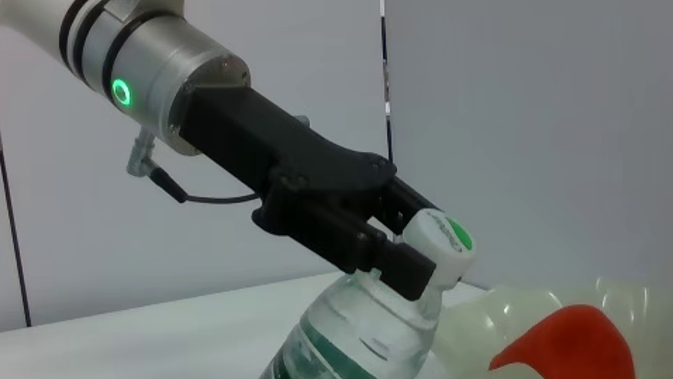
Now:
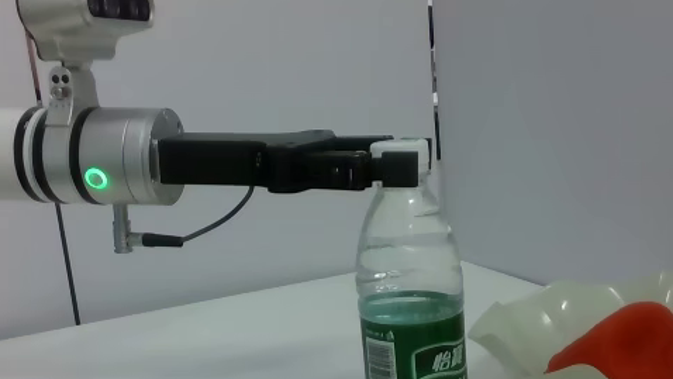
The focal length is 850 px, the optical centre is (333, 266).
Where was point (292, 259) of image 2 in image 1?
[244, 263]
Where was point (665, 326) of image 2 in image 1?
[598, 328]
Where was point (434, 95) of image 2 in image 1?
[386, 104]
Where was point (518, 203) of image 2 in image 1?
[466, 210]
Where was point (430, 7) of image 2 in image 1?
[382, 17]
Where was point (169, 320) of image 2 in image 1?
[121, 322]
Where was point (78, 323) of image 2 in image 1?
[30, 324]
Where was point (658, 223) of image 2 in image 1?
[596, 230]
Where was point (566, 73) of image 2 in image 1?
[511, 85]
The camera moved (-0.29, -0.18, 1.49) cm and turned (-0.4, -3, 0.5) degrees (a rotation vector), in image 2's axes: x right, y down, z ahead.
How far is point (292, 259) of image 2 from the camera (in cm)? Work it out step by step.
Same point in image 1: (244, 263)
Lens distortion: small
Without the rotation = (244, 263) rotated by (0.4, 3, -0.5) degrees = (289, 258)
Parallax in x = 289 − 292 = -3 px, too small to triangulate
Depth by eye ≈ 91.7 cm
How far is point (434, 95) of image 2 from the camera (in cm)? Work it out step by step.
Same point in image 1: (386, 104)
Lens distortion: small
Without the rotation = (386, 104) rotated by (0.4, 3, -0.5) degrees = (430, 96)
Parallax in x = 430 − 434 = -4 px, too small to triangulate
Depth by eye ≈ 93.0 cm
